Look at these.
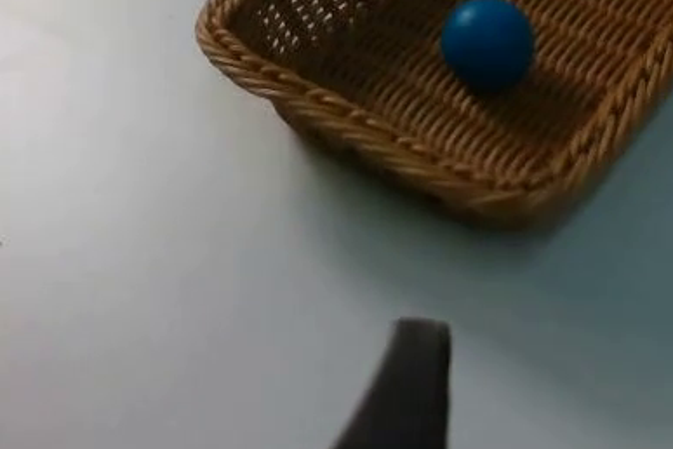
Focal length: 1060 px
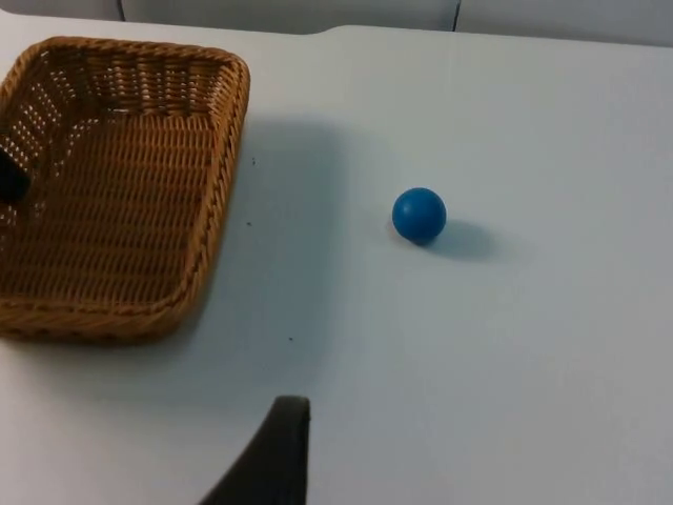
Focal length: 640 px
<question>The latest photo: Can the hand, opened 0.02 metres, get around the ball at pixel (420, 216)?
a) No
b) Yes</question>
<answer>a</answer>
